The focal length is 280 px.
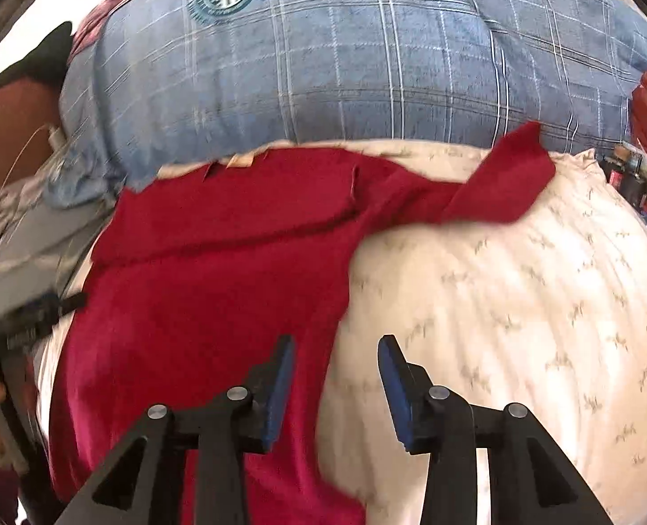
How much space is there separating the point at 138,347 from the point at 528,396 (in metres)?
0.303

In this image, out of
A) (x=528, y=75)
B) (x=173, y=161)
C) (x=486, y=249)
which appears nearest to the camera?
(x=486, y=249)

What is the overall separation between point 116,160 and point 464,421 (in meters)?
0.644

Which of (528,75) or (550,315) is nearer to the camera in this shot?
(550,315)

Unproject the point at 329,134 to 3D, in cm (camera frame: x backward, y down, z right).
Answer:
(-36.5, -18.5, 0.8)

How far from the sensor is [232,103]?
0.348 metres

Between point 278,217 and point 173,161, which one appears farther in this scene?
point 173,161

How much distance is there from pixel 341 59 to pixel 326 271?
0.300 metres

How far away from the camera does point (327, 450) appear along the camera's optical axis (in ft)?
0.444

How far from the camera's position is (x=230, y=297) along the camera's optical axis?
20.5cm

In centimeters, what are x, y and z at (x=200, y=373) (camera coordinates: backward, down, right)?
(-16.9, 7.8, -8.8)

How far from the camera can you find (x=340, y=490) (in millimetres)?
118

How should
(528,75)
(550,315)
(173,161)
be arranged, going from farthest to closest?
(173,161) → (528,75) → (550,315)

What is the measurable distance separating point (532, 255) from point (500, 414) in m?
0.181

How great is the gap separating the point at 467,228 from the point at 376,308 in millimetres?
111

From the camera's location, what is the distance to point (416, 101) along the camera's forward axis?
0.308 meters

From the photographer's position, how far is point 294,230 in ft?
0.752

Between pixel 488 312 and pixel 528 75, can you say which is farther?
pixel 528 75

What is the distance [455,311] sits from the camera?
0.559ft

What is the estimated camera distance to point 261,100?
34.2 cm

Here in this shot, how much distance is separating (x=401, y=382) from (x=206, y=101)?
1.470ft

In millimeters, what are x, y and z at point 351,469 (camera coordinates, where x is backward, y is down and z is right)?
(-125, 120, 15)

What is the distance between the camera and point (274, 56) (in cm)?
30.6
